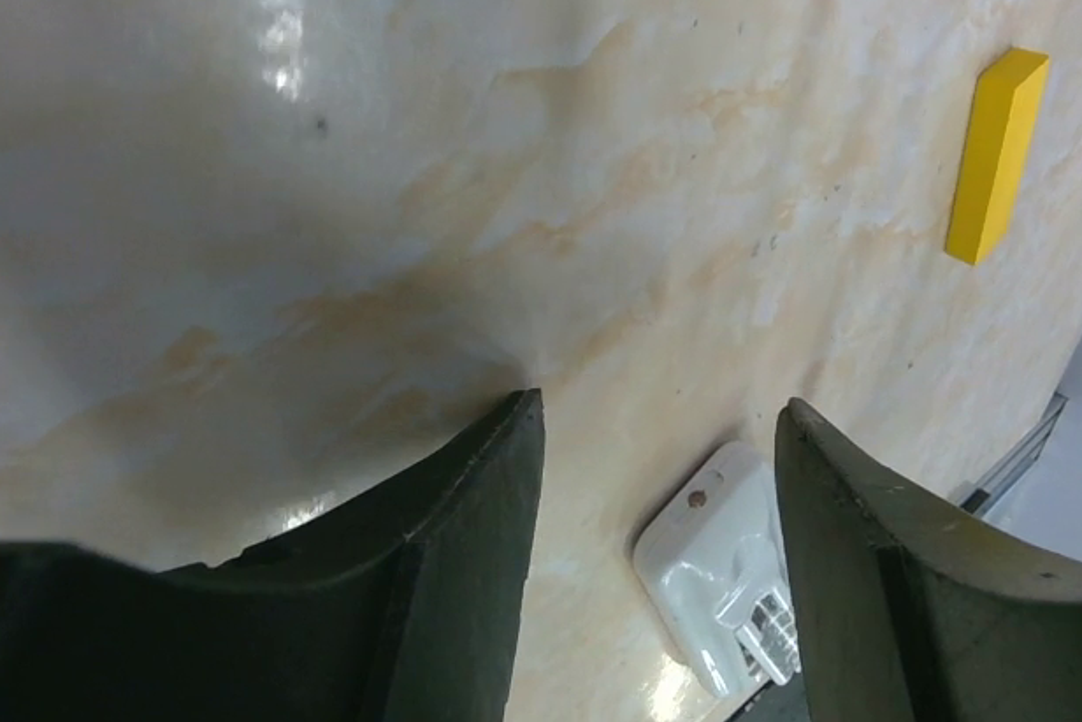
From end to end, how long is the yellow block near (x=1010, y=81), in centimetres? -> approx. 7.7 cm
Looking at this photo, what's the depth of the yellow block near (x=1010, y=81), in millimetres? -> approx. 243 mm
